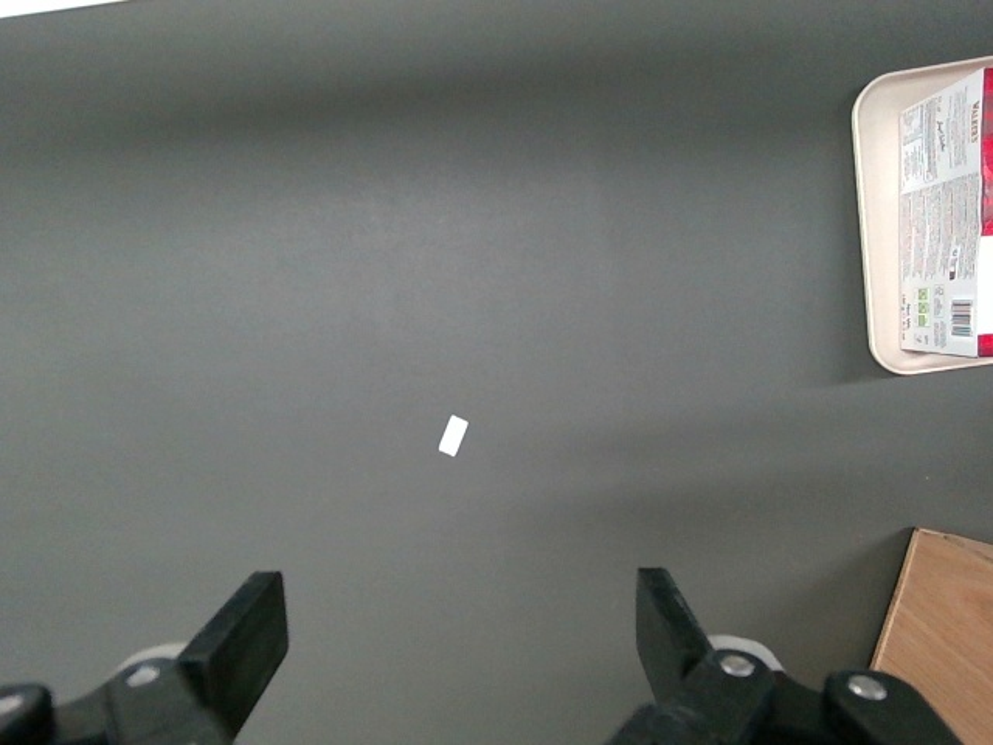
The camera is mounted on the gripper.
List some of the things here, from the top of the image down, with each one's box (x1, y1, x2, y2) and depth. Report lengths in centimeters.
1. beige plastic tray: [852, 56, 993, 374], 52.3 cm
2. white red box: [898, 68, 993, 357], 46.9 cm
3. small white paper piece: [439, 416, 469, 456], 57.8 cm

